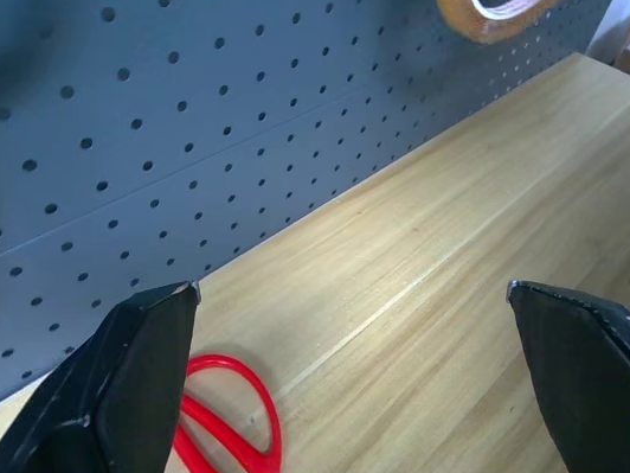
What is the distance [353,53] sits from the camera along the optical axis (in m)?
0.291

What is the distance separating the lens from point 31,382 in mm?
260

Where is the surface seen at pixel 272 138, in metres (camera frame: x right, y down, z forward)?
(-0.026, -0.059, 0.284)

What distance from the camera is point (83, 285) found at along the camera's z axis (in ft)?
0.806

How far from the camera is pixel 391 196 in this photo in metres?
0.382

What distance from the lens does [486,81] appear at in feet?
1.468

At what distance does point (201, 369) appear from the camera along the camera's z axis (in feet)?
0.889

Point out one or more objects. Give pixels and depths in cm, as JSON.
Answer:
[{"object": "yellow tape", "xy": [495, 1], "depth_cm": 25.8}]

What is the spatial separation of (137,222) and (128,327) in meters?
0.185

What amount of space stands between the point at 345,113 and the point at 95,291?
19.3 centimetres

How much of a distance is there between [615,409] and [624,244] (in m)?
0.355

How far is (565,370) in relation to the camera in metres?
0.083

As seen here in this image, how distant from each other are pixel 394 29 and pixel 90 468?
30.5 centimetres

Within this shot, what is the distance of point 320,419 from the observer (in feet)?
0.841

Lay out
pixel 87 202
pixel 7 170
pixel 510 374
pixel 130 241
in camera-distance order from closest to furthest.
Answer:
pixel 7 170 → pixel 87 202 → pixel 130 241 → pixel 510 374

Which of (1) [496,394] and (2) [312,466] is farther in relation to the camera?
(1) [496,394]

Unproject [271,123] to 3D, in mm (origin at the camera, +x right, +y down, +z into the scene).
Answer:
(-25, -66, 276)

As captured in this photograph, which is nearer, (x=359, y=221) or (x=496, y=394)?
(x=496, y=394)
